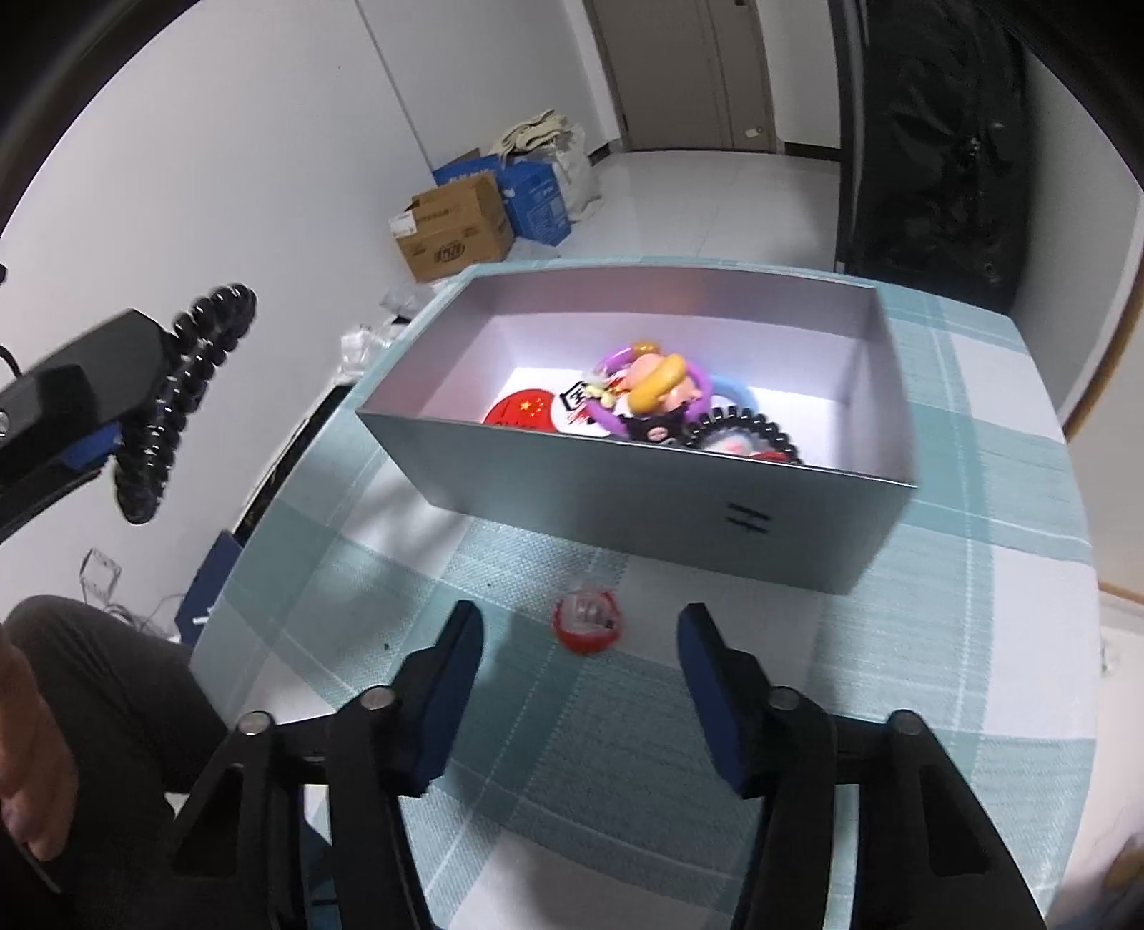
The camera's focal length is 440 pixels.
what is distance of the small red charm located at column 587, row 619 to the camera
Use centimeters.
13.6
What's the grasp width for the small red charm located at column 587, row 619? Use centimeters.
2.2
